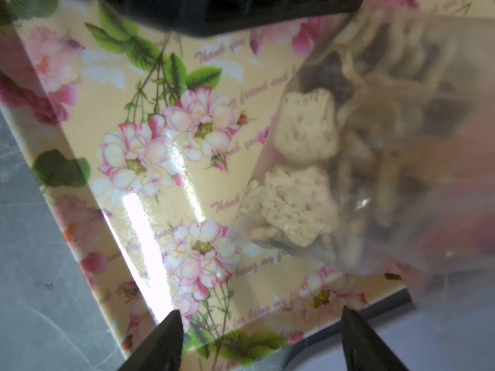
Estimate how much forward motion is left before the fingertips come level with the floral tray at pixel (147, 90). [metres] 0.062 metres
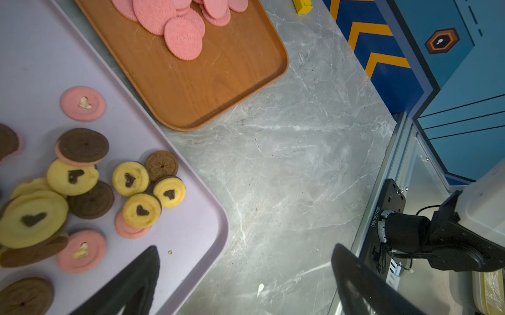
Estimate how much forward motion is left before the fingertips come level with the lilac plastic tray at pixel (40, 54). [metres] 0.113 metres
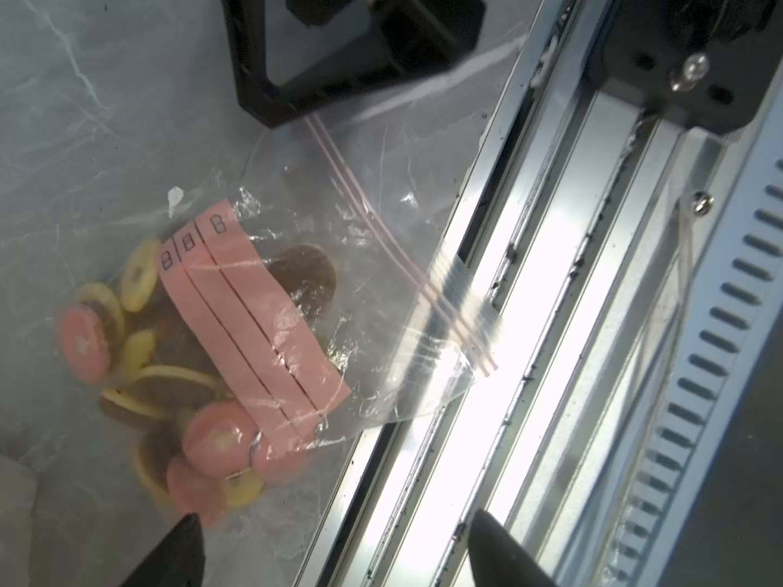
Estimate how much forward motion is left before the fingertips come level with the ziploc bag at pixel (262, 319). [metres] 0.060 metres
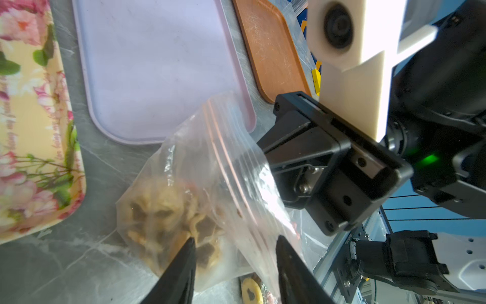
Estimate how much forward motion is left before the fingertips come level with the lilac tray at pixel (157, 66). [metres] 0.176 metres
